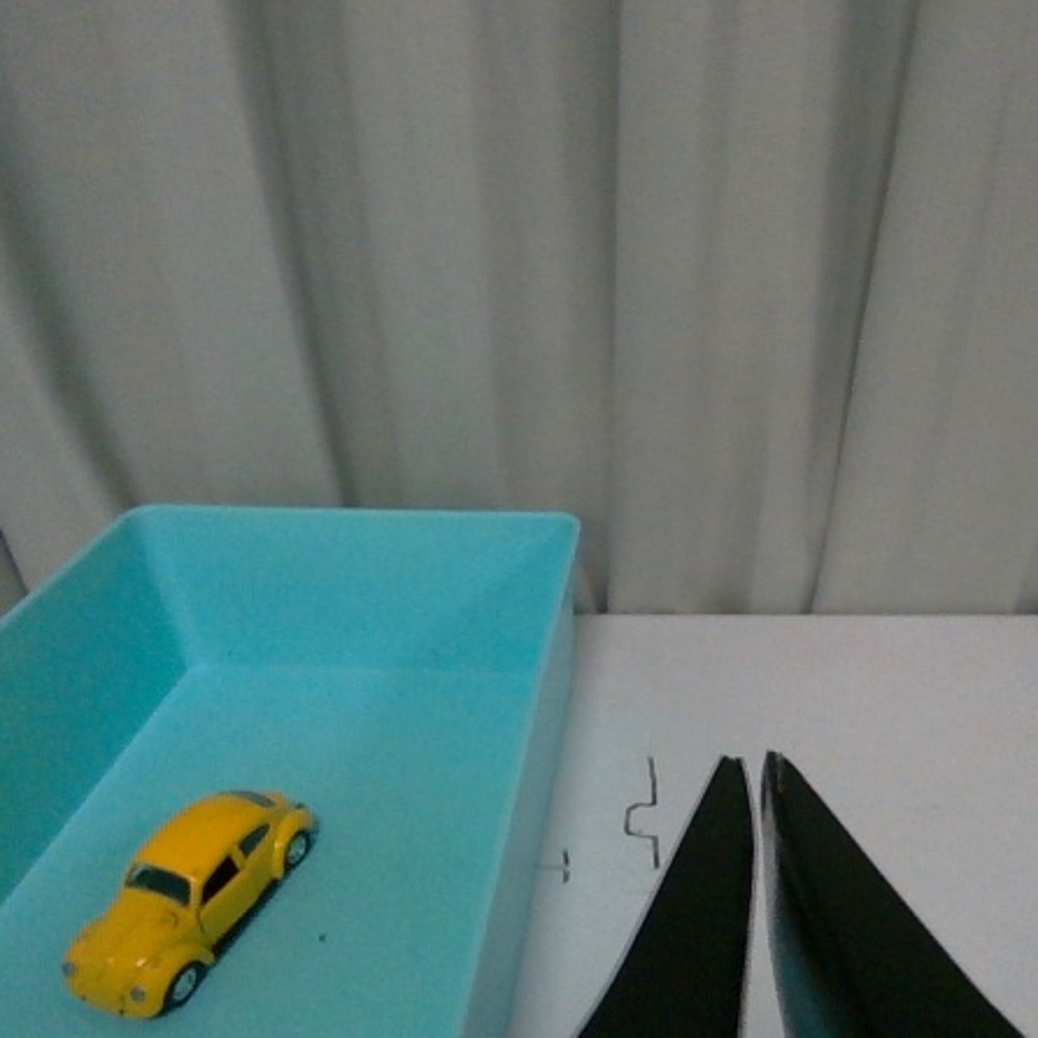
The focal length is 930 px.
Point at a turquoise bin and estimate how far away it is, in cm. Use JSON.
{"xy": [366, 664], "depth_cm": 52.2}
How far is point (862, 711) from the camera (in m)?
0.51
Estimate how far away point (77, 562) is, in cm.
43.2
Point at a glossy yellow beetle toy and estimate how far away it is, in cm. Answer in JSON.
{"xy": [222, 855], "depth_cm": 35.6}
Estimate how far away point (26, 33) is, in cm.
39.9
